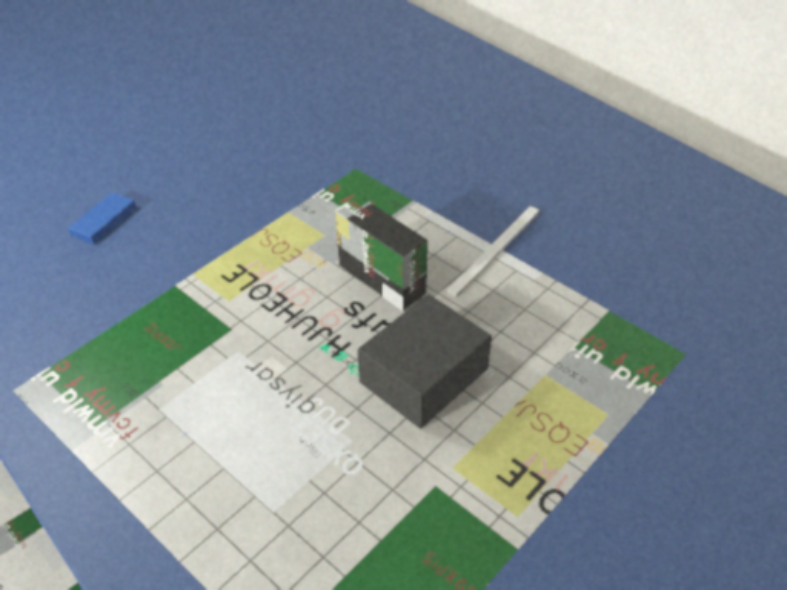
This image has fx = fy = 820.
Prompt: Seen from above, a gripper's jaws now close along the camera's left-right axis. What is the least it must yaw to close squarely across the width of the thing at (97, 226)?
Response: 28°

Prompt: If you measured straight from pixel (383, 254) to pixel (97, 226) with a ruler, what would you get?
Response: 25.9 centimetres

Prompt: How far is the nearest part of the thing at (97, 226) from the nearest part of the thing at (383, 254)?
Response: 19.8 centimetres

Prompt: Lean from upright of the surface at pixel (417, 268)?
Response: 0°

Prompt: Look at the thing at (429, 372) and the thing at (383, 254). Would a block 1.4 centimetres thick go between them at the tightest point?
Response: yes

